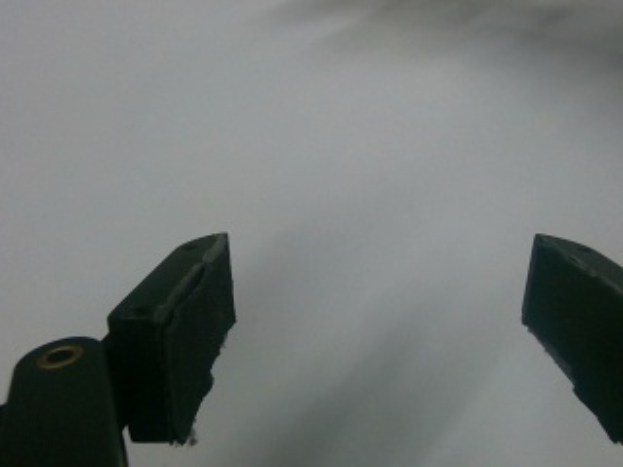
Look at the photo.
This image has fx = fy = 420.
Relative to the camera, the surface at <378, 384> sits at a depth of 16.7 cm.
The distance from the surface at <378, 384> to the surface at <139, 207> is 14.1 cm.
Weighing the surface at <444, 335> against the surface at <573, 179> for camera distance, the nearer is the surface at <444, 335>.
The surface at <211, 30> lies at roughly 29.3 cm from the camera.
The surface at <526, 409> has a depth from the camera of 16.1 cm.
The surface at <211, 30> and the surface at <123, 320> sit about 27.5 cm from each other.
